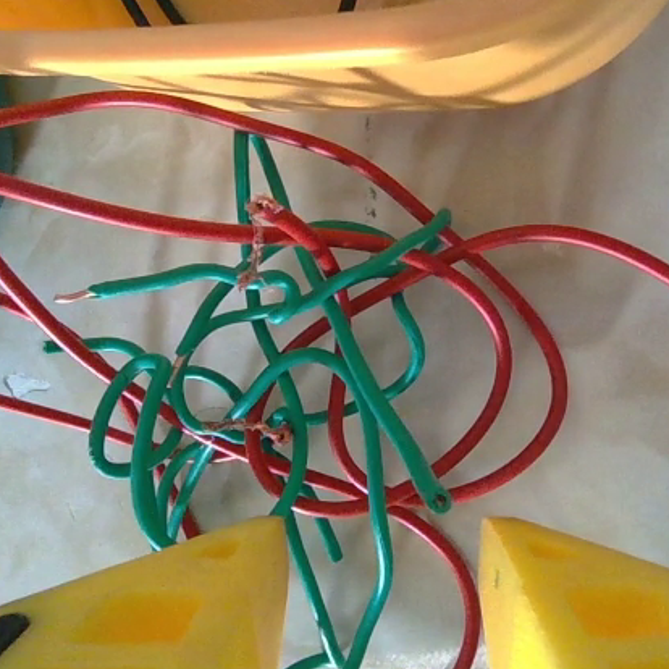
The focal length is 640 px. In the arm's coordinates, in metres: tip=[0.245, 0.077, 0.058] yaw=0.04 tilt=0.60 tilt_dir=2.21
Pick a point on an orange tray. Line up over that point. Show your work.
Orange tray: at (348, 36)
Going straight down, the gripper lands at: (459, 479)
Error right in the image: about 0.002 m
Error up in the image: about 0.069 m
Image right, in the arm's axes = (cos(yaw), sin(yaw)) = (cos(0.04), sin(0.04)) = (0.999, 0.040)
Image up, in the arm's axes = (-sin(yaw), cos(yaw)) = (-0.040, 0.999)
Move = error right * image right + error up * image up = 0.002 * (0.999, 0.040) + 0.069 * (-0.040, 0.999) = (-0.001, 0.069) m
Goal = tip + move = (0.245, 0.077) + (-0.001, 0.069) = (0.244, 0.146) m
Length of the move = sqrt((-0.001)^2 + 0.069^2) = 0.069 m
Lined up already (within 0.02 m)? 0.069 >= 0.02, so no
